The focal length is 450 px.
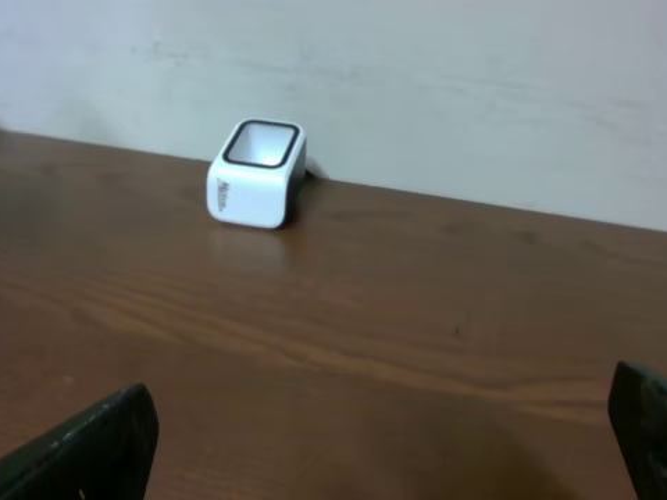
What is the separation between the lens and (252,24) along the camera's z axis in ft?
1.776

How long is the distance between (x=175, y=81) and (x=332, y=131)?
217 millimetres

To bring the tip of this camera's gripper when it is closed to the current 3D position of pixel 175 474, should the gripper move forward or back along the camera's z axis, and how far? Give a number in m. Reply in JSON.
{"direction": "forward", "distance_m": 0.163}

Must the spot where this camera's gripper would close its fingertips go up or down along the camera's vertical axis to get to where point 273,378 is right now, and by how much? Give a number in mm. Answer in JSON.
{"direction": "down", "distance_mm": 56}

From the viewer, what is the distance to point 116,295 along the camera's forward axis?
0.392 m

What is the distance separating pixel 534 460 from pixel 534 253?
0.881ft

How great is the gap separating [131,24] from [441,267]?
48.8 cm

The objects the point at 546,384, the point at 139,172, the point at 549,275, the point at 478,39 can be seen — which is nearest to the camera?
the point at 546,384

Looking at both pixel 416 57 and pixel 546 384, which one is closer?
pixel 546 384

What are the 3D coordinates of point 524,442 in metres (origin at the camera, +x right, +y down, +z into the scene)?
(0.123, 0.123, 0.279)

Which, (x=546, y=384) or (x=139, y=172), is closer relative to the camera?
(x=546, y=384)

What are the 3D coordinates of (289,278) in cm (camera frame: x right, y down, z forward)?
(-4.0, 2.6, 42.5)

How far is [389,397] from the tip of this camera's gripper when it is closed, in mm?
226

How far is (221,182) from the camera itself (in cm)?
47.1

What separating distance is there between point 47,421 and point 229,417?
0.352ft

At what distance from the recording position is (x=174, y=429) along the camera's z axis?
0.282 m

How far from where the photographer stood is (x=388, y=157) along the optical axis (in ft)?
1.907

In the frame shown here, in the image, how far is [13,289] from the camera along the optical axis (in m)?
0.393

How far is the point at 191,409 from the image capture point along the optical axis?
0.296 meters

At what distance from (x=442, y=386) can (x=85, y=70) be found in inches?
24.37

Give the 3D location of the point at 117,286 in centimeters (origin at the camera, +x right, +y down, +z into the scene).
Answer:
(-18.4, 3.2, 40.2)

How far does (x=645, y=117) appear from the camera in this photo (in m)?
0.482

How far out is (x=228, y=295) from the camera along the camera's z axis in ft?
1.307

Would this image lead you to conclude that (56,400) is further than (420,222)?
No

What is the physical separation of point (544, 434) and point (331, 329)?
17.1 cm

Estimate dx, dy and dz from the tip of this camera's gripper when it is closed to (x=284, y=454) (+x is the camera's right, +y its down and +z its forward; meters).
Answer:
(-0.036, 0.087, 0.175)

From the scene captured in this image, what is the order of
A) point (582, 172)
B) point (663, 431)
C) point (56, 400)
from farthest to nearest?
1. point (582, 172)
2. point (56, 400)
3. point (663, 431)
